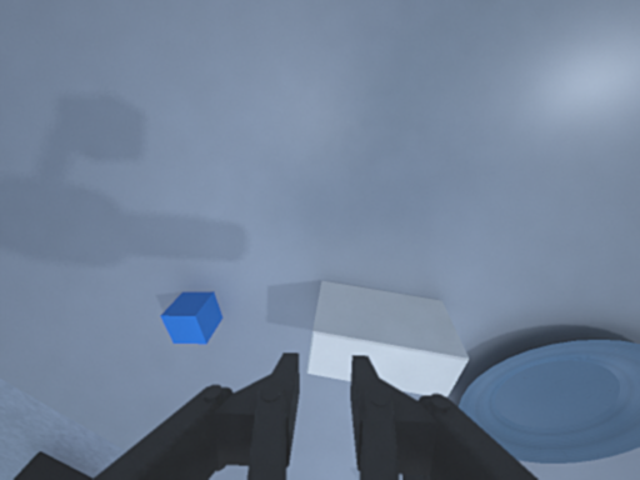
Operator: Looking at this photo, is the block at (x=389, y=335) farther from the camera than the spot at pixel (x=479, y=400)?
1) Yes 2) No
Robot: 2)
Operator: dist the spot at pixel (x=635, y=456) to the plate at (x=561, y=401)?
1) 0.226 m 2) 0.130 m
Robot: 2)
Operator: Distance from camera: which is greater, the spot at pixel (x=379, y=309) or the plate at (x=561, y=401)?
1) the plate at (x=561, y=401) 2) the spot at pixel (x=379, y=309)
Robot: 1)
